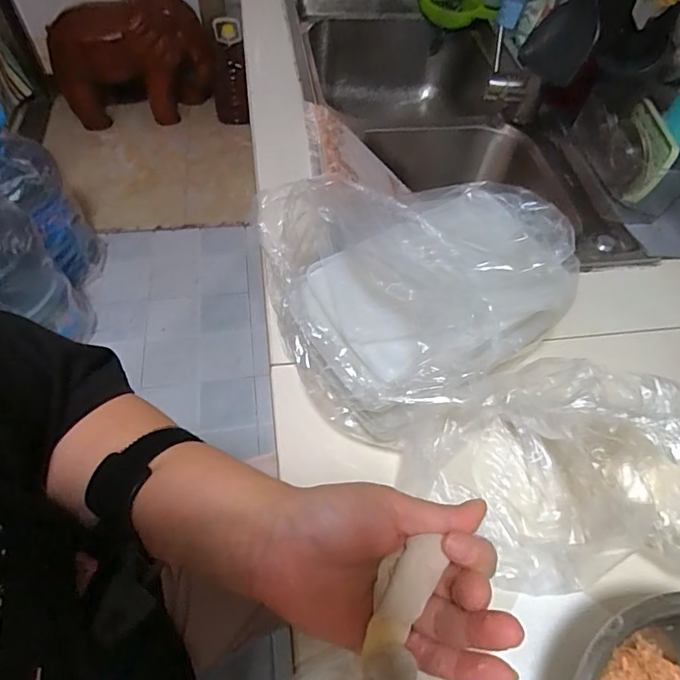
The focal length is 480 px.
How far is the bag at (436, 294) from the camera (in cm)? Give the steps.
Endpoints: (267, 282), (578, 282)
True span ≈ 29.6 cm
Apparent span = 578 − 267 = 311 px
Distance from the camera = focal length × true span ÷ apparent span = 480 × 29.6 ÷ 311 = 45.7 cm
